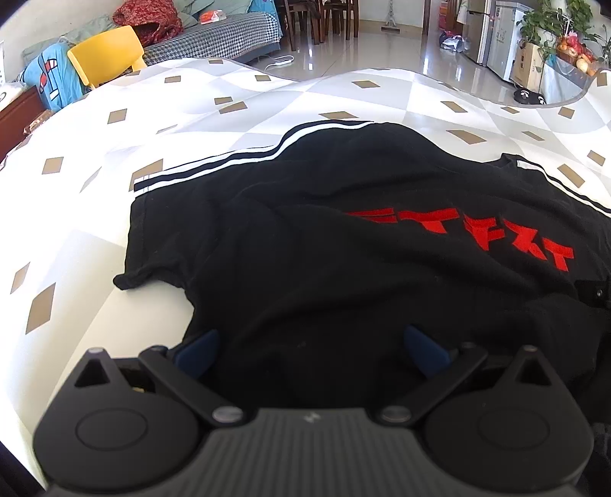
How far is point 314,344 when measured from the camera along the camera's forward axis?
0.14m

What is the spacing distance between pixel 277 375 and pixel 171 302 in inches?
3.76

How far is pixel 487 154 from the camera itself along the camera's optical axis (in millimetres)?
270

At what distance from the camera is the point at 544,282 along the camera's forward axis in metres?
0.15

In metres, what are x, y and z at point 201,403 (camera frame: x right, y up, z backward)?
(-0.029, -0.036, -0.063)

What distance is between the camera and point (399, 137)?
23.0 cm

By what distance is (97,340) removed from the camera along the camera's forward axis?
15.6 cm

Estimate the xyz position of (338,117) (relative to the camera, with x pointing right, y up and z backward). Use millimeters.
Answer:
(36, 197, -348)

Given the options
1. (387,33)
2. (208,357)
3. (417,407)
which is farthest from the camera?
(387,33)

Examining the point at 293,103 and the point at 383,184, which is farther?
the point at 293,103

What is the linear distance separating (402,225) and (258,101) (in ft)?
1.16

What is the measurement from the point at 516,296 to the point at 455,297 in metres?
0.04

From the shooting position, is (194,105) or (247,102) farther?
(194,105)

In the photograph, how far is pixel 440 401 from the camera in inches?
2.54

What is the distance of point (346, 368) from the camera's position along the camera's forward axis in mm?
129

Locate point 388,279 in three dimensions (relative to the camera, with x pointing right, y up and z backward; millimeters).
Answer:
(43, -9, -155)

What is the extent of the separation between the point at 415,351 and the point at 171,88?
2.429 feet

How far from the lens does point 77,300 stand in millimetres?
176

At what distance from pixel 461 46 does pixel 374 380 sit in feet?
12.07

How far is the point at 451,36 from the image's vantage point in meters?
2.20

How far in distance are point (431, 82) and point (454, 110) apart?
0.624ft

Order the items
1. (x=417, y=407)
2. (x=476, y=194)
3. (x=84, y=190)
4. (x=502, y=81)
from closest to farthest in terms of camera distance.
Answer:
(x=417, y=407)
(x=476, y=194)
(x=84, y=190)
(x=502, y=81)

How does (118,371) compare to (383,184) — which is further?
(383,184)
